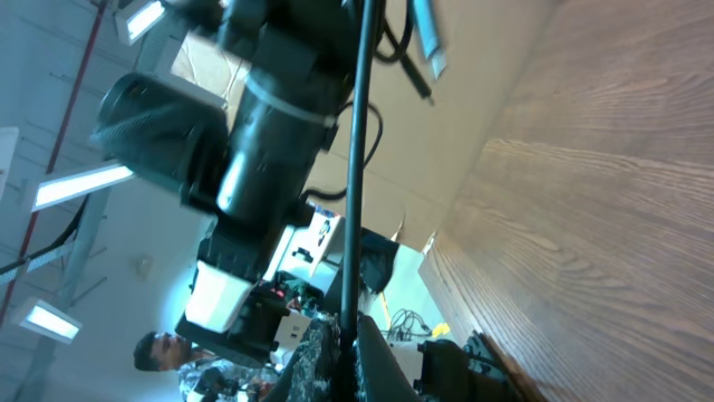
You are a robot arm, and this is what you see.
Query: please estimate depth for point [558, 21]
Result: approximately 87.2 cm
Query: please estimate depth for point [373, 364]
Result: approximately 6.7 cm
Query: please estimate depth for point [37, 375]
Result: approximately 371.4 cm
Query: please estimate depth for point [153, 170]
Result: approximately 21.6 cm
